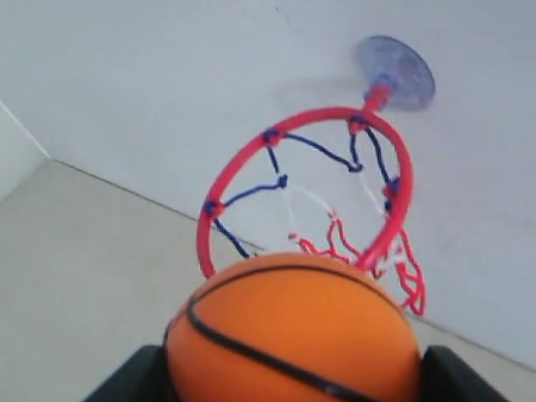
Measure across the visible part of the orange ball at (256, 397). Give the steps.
Actual size ≈ 4.6 cm
Edge pixels: (169, 397), (418, 397)
Apparent size = 418 − 169 = 249 px
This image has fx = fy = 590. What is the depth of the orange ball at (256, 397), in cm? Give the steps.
Distance from the camera = focal length × actual size ÷ apparent size = 590 × 4.6 ÷ 249 = 10.9 cm
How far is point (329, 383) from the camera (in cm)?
9.9
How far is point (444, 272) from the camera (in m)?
0.37
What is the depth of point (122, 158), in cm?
64.8
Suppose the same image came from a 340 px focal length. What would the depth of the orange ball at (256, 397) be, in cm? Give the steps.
Distance from the camera = focal length × actual size ÷ apparent size = 340 × 4.6 ÷ 249 = 6.3 cm
